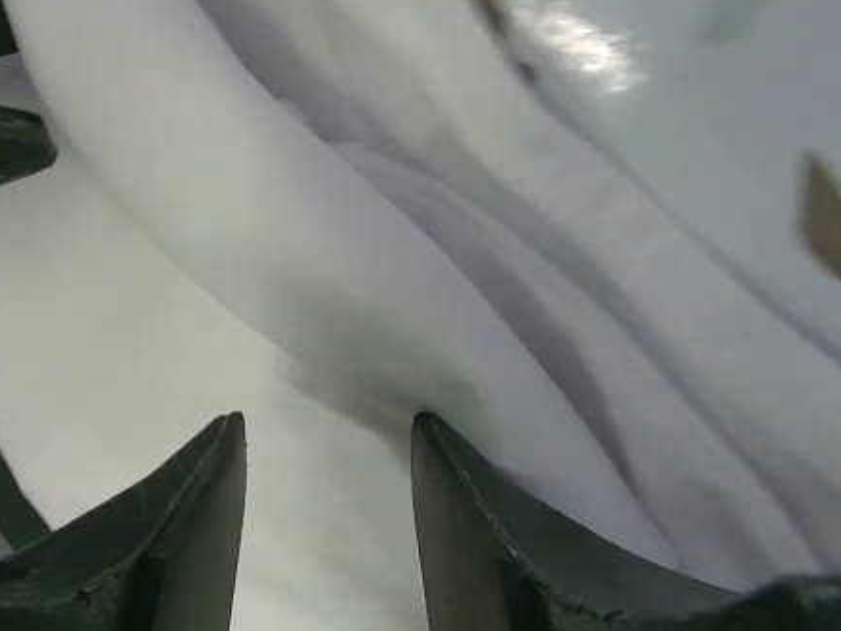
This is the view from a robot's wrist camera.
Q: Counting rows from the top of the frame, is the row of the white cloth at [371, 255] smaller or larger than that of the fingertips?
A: Smaller
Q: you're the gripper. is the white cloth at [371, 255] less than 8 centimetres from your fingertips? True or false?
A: True
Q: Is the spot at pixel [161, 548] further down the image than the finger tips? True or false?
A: True
